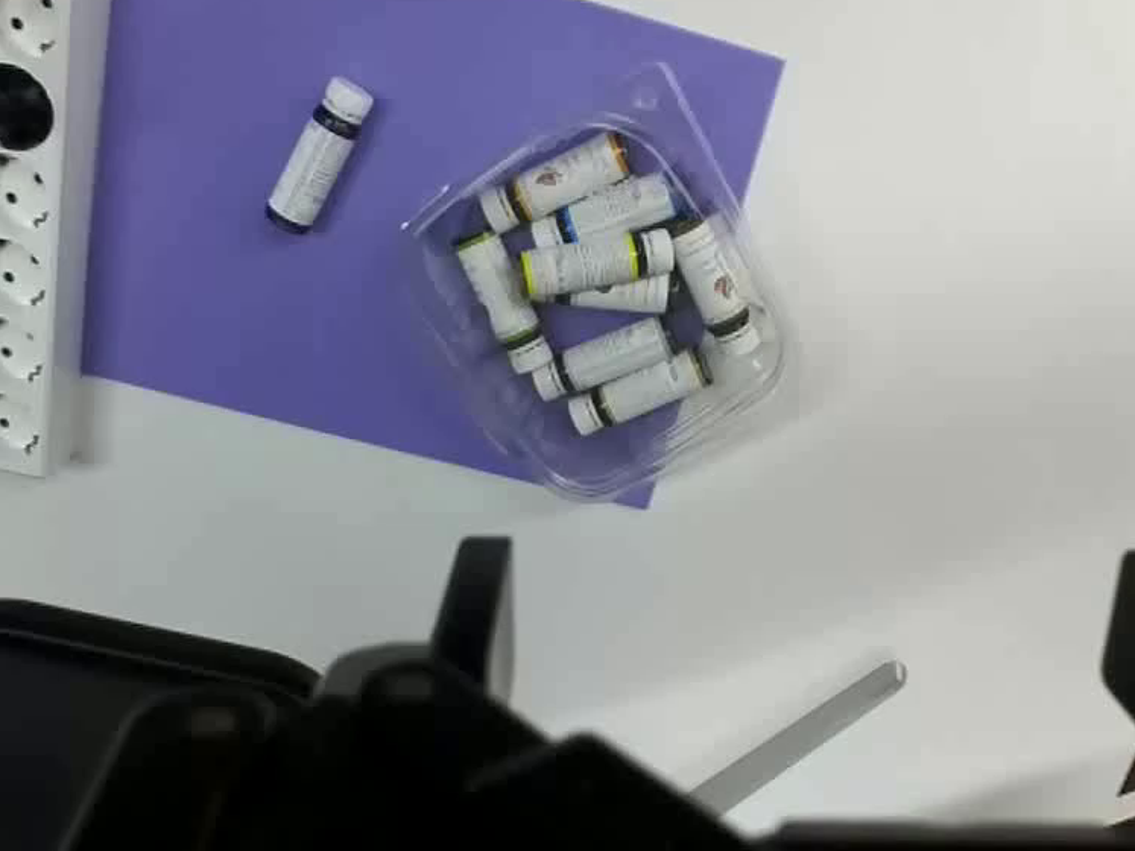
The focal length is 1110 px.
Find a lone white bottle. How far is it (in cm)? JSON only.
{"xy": [319, 157], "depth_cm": 54.6}
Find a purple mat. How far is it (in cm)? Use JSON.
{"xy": [256, 313], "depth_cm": 60.5}
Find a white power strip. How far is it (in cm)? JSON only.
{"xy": [32, 210], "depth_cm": 55.3}
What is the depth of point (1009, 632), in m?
0.702
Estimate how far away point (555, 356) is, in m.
0.599
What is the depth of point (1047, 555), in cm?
67.8
